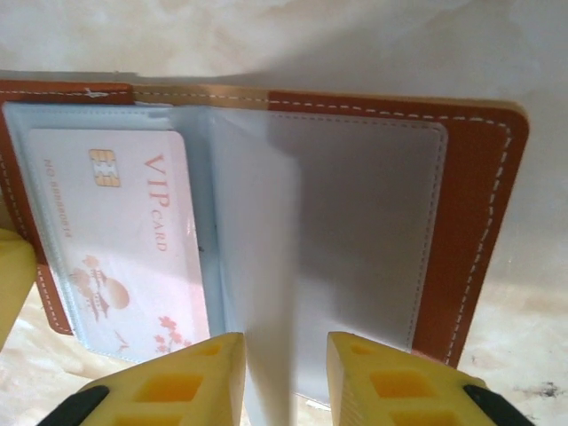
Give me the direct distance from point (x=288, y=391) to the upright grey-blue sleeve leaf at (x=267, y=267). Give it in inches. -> 2.3 inches.
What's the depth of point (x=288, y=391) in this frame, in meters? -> 0.137 meters.
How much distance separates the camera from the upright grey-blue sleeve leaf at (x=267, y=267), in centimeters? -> 11.4 centimeters.
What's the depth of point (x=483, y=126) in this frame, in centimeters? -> 8.6 centimeters.
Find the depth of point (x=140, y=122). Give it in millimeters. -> 94 millimeters.
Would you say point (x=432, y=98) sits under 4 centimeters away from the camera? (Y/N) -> N.
